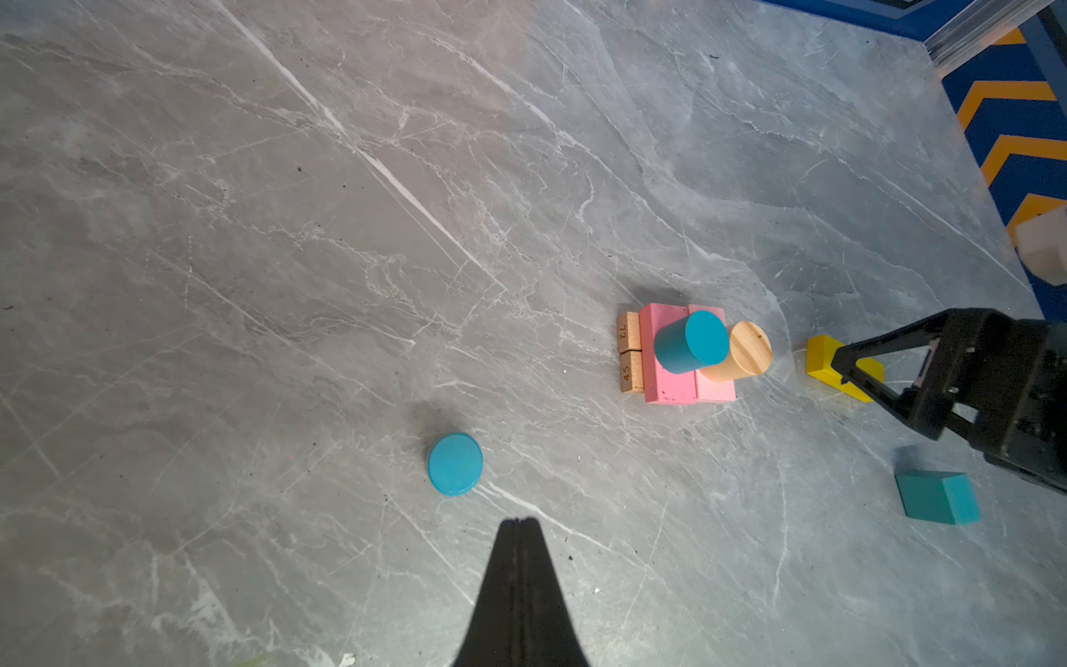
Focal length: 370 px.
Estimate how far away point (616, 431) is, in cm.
25.0
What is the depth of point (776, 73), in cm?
39.8
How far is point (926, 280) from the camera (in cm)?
37.3
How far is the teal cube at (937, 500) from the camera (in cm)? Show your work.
Real span: about 3.5 cm
Opposite edges: (936, 522), (939, 471)
Span in the image = sqrt((939 - 936)^2 + (522 - 471)^2) = 51 px
Depth = focal length * real span / span in the image = 370 * 3.5 / 51 = 25.4 cm
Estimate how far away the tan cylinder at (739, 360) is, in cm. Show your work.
Real span: about 3.5 cm
Opposite edges: (726, 380), (761, 329)
Span in the image = sqrt((761 - 726)^2 + (380 - 329)^2) = 62 px
Depth = focal length * real span / span in the image = 370 * 3.5 / 62 = 20.9 cm
